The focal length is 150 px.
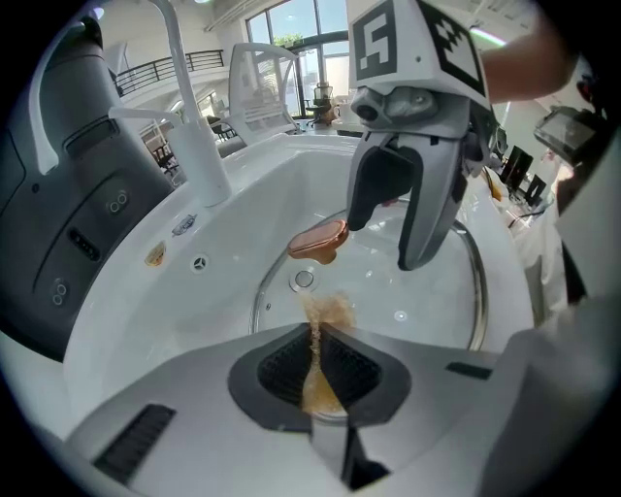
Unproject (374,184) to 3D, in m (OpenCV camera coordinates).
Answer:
(0.067, -0.069, 0.144)

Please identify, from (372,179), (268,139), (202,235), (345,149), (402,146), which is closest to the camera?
(402,146)

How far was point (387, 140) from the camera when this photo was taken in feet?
0.325

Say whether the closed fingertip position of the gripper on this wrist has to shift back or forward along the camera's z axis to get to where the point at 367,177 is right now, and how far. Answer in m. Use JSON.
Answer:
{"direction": "forward", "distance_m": 0.028}

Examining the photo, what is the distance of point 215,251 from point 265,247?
9.5 cm

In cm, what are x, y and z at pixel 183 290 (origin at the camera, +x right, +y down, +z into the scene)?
(-16.9, 5.6, 15.0)

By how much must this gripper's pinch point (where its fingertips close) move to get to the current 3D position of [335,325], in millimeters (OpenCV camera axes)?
(10, 8, -4)

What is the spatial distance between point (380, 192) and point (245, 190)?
189mm

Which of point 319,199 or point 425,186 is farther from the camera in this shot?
point 319,199

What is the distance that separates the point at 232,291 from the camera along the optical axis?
8.59 inches

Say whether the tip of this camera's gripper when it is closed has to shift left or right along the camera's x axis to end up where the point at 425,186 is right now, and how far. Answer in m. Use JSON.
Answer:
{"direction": "right", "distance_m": 0.060}

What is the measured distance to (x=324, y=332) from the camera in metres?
0.099

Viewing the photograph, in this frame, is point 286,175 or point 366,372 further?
point 286,175

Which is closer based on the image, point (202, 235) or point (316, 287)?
point (202, 235)

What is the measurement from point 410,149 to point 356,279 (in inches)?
9.19

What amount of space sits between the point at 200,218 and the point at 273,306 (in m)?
0.189

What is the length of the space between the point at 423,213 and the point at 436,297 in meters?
0.240

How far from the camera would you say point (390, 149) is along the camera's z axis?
10.5 centimetres

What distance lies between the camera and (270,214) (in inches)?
10.08

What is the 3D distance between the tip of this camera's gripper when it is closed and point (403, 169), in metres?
0.167

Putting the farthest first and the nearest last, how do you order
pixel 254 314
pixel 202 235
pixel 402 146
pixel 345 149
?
pixel 345 149, pixel 254 314, pixel 202 235, pixel 402 146

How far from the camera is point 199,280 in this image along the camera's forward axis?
0.168 m

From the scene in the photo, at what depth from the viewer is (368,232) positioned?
0.313 meters

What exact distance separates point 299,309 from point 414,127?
0.927 ft

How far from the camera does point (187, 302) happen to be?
155 mm

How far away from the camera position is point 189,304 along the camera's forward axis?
157 mm

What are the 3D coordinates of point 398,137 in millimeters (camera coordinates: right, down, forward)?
(69, -89, 90)
